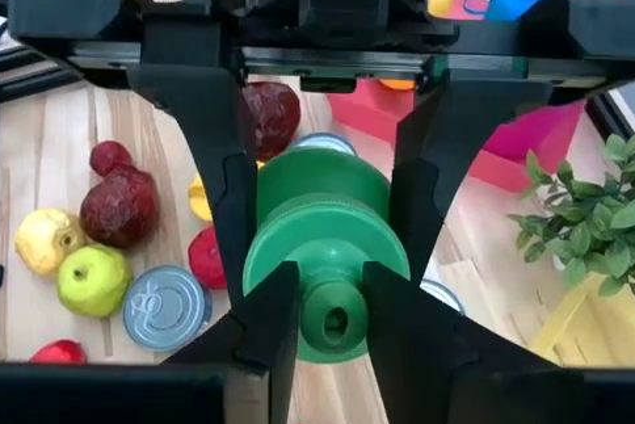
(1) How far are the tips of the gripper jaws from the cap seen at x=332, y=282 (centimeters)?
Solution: Distance is 1.1cm.
